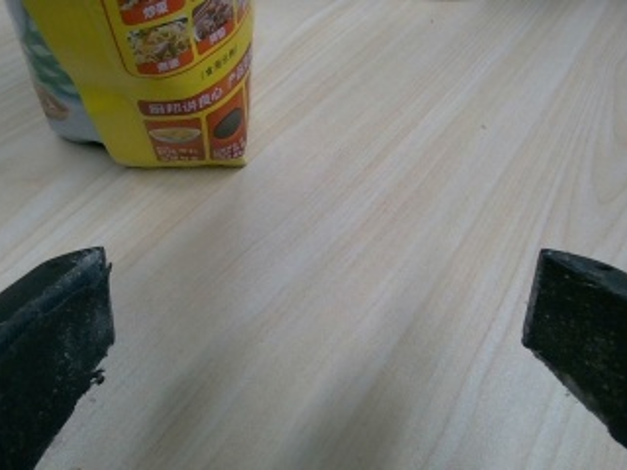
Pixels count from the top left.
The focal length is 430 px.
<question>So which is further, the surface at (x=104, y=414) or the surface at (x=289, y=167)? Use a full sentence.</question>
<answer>Checking the surface at (x=104, y=414) against the surface at (x=289, y=167), the farther from the camera turns out to be the surface at (x=289, y=167).</answer>
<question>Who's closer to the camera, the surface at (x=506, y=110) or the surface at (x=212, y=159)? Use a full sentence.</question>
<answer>Between the surface at (x=506, y=110) and the surface at (x=212, y=159), the one more in the foreground is the surface at (x=212, y=159).</answer>
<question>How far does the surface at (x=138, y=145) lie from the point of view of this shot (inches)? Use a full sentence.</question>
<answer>The surface at (x=138, y=145) lies at roughly 5.3 inches from the camera.</answer>
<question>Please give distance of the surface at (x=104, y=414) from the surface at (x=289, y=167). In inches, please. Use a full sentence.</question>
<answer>Going straight from the surface at (x=104, y=414) to the surface at (x=289, y=167) covers 4.2 inches.</answer>
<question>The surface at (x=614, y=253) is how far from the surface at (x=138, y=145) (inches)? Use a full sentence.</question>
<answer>The segment joining the surface at (x=138, y=145) and the surface at (x=614, y=253) has a length of 7.0 inches.</answer>
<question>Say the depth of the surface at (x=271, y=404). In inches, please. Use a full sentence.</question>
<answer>The estimated depth of the surface at (x=271, y=404) from the camera is 4.7 inches.</answer>
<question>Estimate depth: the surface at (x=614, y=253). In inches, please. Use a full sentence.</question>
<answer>The surface at (x=614, y=253) has a depth from the camera of 6.6 inches.</answer>
